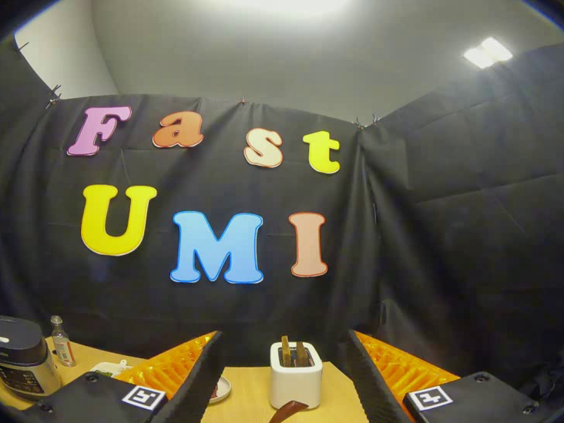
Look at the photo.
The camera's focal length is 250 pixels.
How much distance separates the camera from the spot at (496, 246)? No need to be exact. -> 565 mm
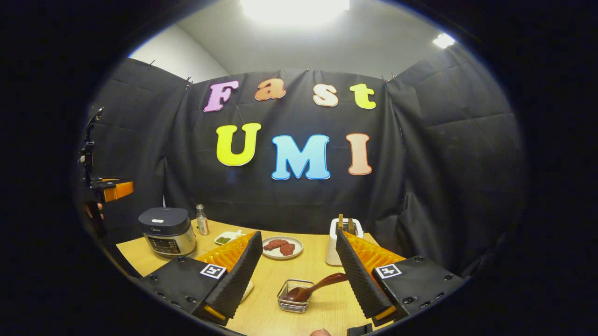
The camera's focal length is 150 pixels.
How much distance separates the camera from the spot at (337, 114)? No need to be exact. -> 981 mm
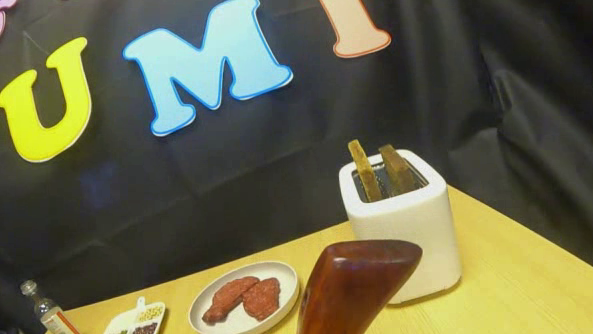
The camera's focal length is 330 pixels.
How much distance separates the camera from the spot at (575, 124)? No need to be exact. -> 533 mm
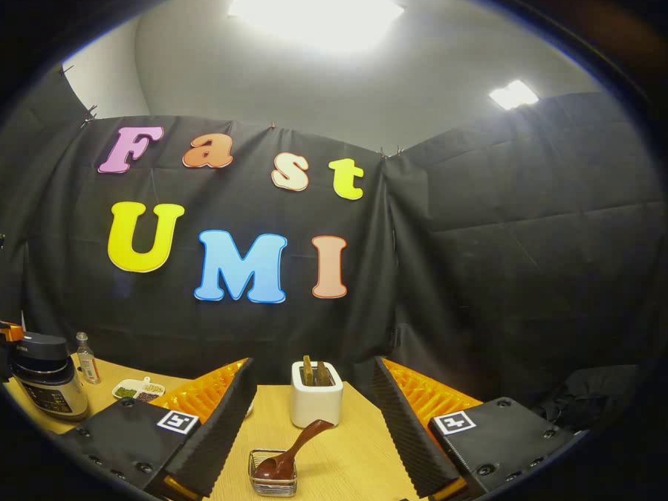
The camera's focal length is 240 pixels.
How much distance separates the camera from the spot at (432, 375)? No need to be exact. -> 803 mm
